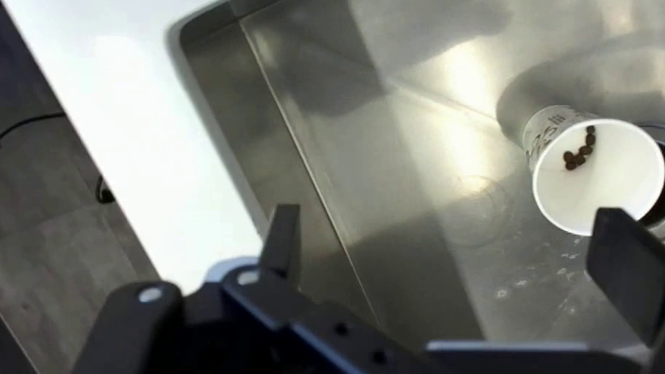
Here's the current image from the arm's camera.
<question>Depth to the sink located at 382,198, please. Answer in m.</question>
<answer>0.53 metres.</answer>
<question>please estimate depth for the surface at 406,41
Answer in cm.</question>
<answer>47 centimetres.</answer>
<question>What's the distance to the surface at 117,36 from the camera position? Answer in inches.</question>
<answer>13 inches.</answer>
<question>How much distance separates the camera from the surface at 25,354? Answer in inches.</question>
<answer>62 inches.</answer>
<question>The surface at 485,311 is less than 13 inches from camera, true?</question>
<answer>No.</answer>
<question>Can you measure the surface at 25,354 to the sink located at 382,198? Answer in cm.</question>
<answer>147 centimetres.</answer>
